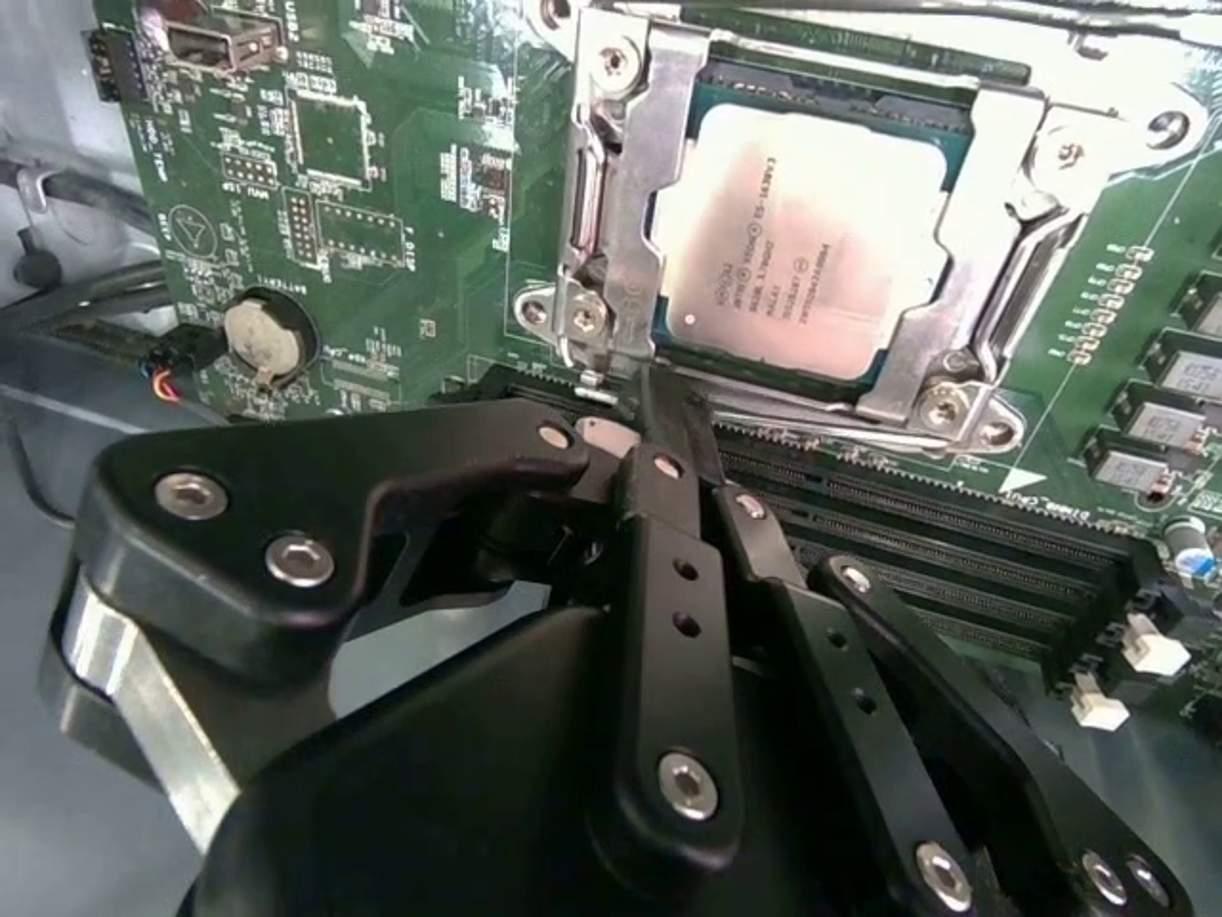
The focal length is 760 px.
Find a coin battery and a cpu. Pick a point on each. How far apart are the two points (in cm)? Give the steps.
Coin battery: pixel (270, 339), depth ≈ 17.8 cm
Cpu: pixel (812, 237), depth ≈ 12.6 cm
Offset in the image plane ≈ 11.4 cm
Depth offset = 17.8 − 12.6 = 5.2 cm
Distance = √(offset in the image plane² + depth offset²) = √(11.4² + 5.2²) = 12.5 cm
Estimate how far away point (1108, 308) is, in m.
0.126
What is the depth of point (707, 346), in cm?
14.4
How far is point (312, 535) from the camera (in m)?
0.077
